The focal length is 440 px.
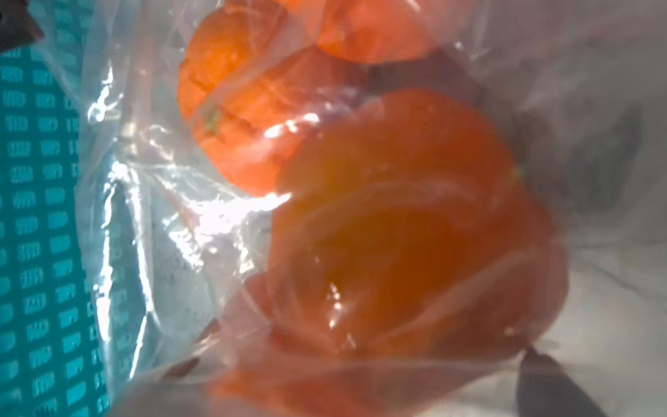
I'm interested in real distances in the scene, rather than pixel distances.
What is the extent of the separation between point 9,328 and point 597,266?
0.224 metres

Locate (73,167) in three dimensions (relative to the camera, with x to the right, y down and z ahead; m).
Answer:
(-0.128, -0.021, 0.231)

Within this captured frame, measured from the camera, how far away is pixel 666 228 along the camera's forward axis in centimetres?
11.6

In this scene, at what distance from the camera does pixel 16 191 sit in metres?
0.206

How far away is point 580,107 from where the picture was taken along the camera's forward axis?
12.2 centimetres

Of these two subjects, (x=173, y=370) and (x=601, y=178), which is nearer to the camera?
(x=173, y=370)

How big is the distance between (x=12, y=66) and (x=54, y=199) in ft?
0.194

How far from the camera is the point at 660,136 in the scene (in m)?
0.113

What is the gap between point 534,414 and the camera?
9.4cm

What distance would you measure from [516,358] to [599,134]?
63mm

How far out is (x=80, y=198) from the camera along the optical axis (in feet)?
0.763

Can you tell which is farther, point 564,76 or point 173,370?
point 564,76

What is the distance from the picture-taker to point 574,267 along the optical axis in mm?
132

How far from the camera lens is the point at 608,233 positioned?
0.410ft

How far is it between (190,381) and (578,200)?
0.111 m

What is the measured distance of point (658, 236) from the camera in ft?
0.386

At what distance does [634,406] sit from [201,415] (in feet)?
0.383

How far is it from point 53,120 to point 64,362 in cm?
10.4

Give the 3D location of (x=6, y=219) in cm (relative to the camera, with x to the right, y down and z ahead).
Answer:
(-13.7, 0.2, 20.3)

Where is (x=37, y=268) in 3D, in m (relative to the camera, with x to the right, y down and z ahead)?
(-0.130, 0.022, 0.215)
